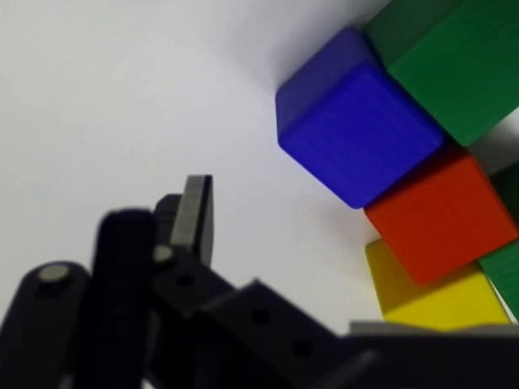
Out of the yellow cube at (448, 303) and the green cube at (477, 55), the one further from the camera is the yellow cube.
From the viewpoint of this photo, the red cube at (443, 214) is 0.240 metres away.
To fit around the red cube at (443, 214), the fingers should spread 0.050 metres.
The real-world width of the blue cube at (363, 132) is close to 0.064 metres.
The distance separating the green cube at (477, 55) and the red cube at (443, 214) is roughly 0.070 metres.
